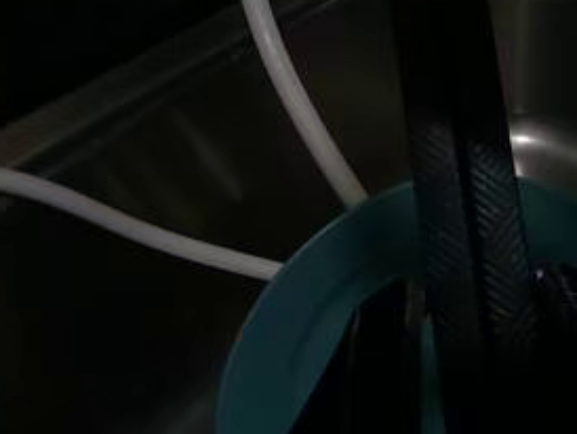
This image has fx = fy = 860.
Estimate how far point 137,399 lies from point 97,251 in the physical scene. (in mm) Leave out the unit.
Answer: 81
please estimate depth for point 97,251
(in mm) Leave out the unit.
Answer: 424
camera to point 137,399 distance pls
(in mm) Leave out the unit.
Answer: 448
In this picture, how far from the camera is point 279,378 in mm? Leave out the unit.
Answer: 359
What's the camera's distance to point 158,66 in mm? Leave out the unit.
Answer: 450
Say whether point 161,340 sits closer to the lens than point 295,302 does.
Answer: no
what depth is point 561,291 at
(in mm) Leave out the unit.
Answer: 95
